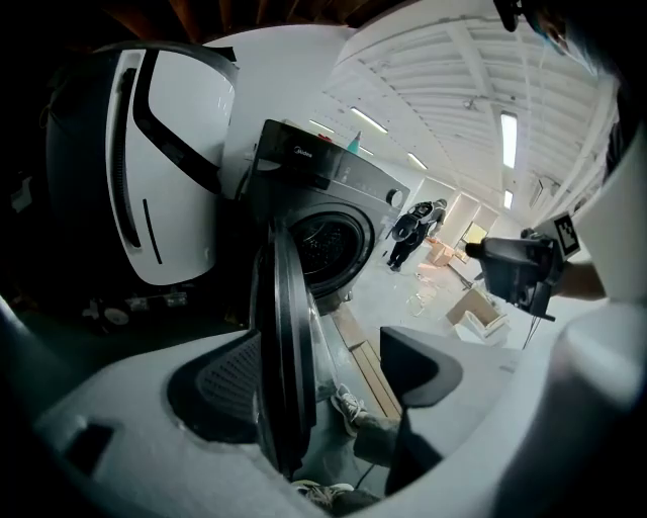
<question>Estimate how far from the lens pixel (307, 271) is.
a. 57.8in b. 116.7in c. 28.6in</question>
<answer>c</answer>
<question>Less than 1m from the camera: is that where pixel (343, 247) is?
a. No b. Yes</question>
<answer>b</answer>
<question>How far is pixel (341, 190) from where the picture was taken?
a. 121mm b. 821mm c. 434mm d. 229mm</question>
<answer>c</answer>
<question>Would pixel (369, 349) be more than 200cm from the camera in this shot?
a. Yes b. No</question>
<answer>b</answer>
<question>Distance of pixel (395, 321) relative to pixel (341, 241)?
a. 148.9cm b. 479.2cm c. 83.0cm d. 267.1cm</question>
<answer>a</answer>
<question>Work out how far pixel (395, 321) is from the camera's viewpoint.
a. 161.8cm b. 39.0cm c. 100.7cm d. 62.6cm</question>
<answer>a</answer>
